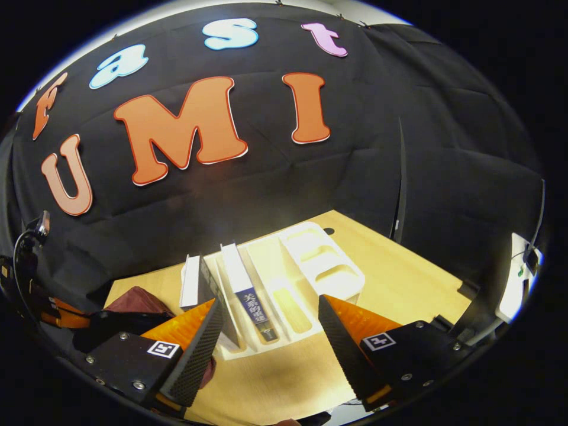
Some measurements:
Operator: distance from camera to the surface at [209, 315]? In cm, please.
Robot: That's 10.7 cm.
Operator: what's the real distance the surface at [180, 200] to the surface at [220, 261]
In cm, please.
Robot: It's about 26.4 cm.
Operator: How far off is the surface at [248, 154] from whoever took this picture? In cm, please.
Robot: Approximately 53.4 cm.
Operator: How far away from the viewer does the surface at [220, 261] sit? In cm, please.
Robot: About 41.2 cm from the camera.
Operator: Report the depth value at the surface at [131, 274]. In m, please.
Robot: 0.545 m.
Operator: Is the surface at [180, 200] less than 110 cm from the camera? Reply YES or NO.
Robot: YES
